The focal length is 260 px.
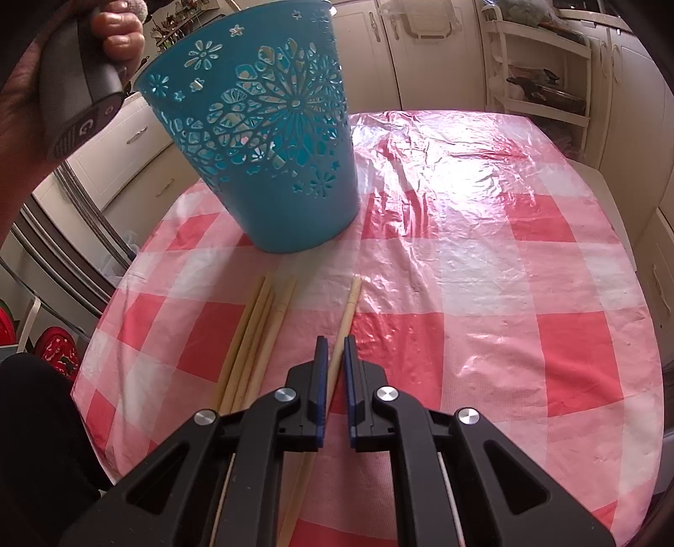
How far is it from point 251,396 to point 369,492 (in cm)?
7.7

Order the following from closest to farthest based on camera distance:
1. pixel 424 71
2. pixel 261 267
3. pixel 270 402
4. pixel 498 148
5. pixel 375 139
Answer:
1. pixel 270 402
2. pixel 261 267
3. pixel 498 148
4. pixel 375 139
5. pixel 424 71

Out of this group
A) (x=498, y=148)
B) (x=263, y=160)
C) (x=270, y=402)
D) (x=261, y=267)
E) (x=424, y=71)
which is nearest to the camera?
(x=270, y=402)

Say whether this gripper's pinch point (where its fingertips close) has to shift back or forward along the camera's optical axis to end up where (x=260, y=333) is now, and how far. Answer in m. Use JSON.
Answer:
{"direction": "forward", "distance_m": 0.019}

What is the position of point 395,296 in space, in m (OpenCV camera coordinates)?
(0.033, 0.008, 0.142)

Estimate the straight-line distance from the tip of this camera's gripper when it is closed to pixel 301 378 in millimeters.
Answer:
40

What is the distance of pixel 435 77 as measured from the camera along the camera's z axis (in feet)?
2.343

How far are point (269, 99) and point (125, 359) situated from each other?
0.226 metres

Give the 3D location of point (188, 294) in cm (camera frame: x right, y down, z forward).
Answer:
(-12.2, 1.1, 18.9)

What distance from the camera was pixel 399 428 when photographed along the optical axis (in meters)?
0.062

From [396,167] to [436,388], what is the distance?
0.195 meters

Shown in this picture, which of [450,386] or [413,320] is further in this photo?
[413,320]

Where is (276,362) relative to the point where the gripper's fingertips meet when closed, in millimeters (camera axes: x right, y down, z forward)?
(-34, 8, 5)

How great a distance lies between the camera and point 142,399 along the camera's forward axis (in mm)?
135

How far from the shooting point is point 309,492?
87 millimetres

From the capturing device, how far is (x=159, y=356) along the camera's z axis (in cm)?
15.6

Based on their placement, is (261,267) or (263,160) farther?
(261,267)

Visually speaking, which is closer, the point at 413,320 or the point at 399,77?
the point at 413,320

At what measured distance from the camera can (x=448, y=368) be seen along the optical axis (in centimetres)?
10.9

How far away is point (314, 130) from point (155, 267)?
0.738 feet

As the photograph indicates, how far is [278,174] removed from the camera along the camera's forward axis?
0.436ft

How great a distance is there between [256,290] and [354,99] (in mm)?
1085

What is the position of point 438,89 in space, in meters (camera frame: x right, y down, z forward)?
(0.403, -0.763, 0.757)

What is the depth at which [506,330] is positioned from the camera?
110 millimetres

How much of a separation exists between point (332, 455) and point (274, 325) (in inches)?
3.23

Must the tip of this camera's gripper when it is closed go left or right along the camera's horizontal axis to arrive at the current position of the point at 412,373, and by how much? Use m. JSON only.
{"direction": "right", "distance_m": 0.034}

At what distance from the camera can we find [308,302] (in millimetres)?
155
